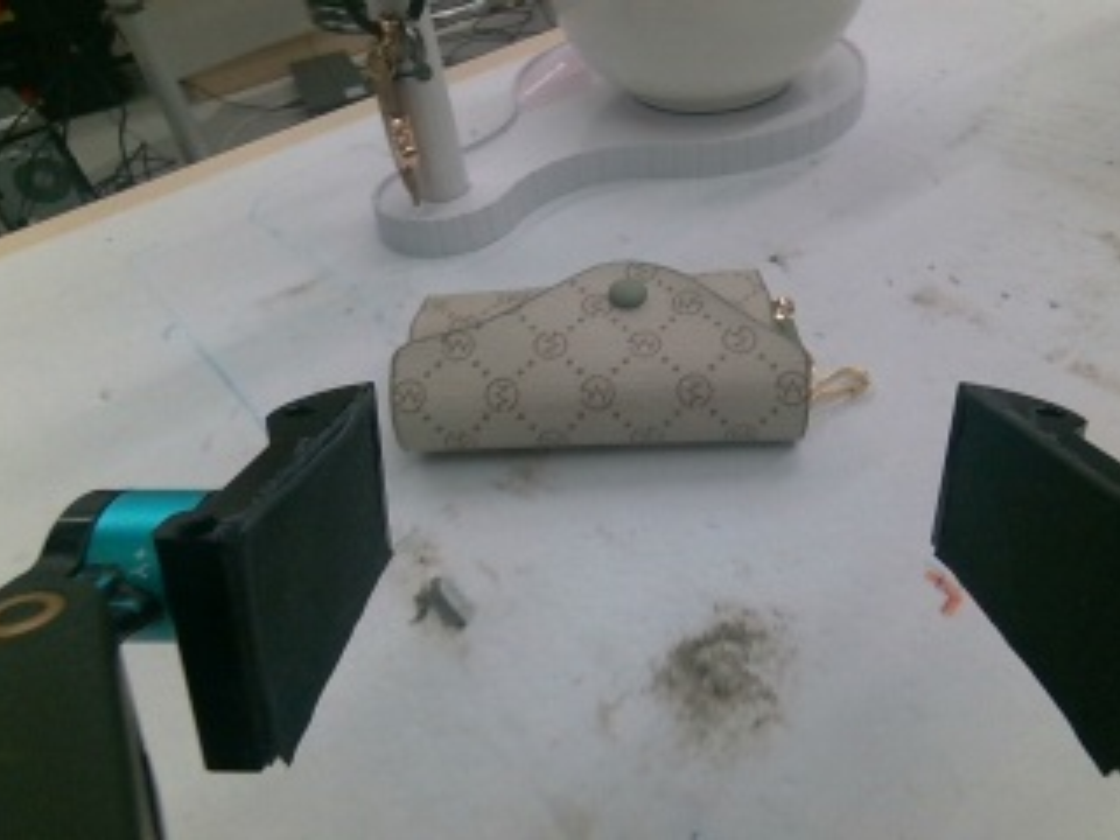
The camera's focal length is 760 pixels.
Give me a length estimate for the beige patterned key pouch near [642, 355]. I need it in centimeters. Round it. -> 11 centimeters.
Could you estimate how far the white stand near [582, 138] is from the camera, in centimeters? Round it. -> 33 centimeters.
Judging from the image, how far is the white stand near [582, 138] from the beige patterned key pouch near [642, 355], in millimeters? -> 168 millimeters.
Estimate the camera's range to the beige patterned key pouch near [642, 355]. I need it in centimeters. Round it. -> 20 centimeters.
